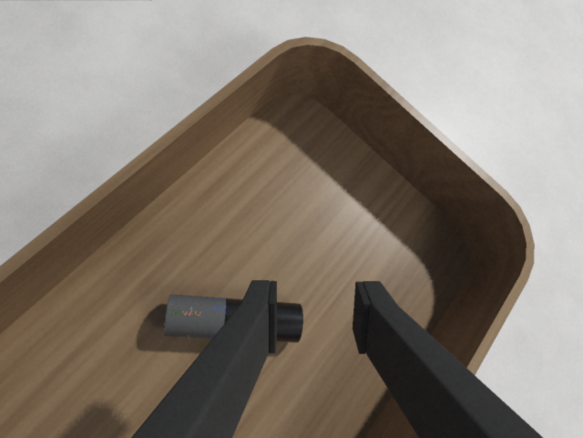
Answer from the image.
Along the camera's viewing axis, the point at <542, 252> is 279 millimeters out.
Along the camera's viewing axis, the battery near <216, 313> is 192 millimeters out.
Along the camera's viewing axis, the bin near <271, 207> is 237 millimeters out.
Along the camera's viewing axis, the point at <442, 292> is 248 millimeters out.
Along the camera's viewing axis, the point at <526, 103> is 317 millimeters out.
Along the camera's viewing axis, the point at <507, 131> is 303 millimeters out.
